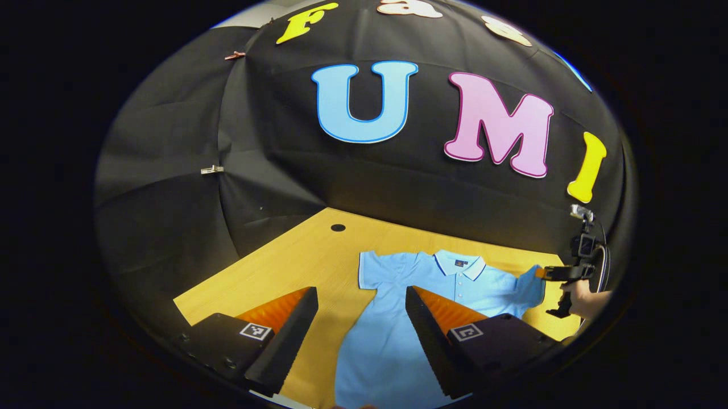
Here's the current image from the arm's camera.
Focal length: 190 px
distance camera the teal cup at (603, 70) not visible
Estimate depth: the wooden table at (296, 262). 44.3 centimetres
